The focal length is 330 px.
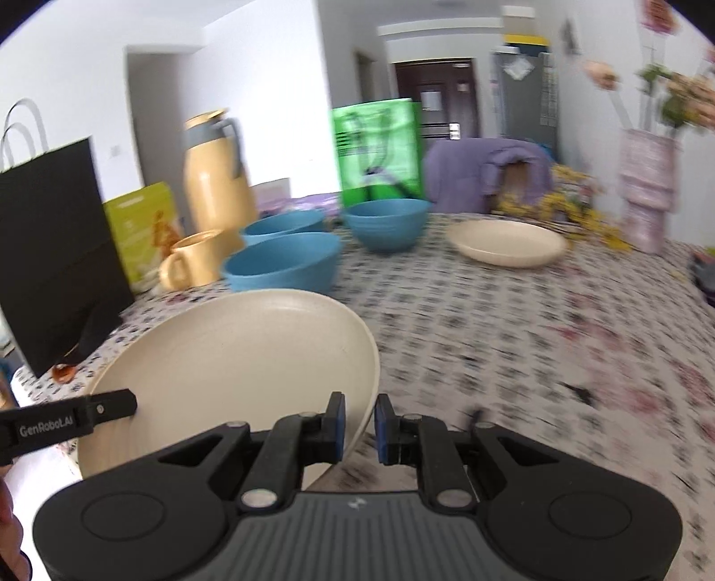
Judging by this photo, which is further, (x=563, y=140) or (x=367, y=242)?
(x=563, y=140)

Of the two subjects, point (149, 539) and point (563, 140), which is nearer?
point (149, 539)

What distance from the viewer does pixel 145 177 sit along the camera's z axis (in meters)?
3.51

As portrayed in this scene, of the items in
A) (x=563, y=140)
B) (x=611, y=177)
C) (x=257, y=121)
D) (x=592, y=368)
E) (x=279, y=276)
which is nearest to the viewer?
(x=592, y=368)

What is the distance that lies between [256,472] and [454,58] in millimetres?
5261

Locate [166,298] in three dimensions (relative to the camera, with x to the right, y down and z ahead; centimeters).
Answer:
(-33.8, -4.3, 51.1)

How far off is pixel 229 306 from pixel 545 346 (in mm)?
284

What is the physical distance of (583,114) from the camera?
1538 millimetres

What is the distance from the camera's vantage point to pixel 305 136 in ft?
8.81

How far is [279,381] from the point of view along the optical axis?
0.20m

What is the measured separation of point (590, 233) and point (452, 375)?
0.52 meters

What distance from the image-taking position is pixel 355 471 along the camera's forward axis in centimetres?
20.4

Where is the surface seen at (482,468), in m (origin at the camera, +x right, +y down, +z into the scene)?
(0.031, 0.036, 0.074)

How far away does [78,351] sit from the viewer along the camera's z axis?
37.7 cm

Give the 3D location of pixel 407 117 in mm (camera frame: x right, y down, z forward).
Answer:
(94, -400, 554)

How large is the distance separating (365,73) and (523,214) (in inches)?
146.96

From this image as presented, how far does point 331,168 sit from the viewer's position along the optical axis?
279.2cm

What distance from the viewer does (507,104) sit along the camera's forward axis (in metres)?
2.32

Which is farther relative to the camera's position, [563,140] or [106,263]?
[563,140]

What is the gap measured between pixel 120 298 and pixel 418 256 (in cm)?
53.5

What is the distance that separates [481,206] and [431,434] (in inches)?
49.83

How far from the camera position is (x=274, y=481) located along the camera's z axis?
6.2 centimetres

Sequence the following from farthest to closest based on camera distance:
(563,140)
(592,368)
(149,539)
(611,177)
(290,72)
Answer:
(290,72) > (563,140) > (611,177) > (592,368) > (149,539)
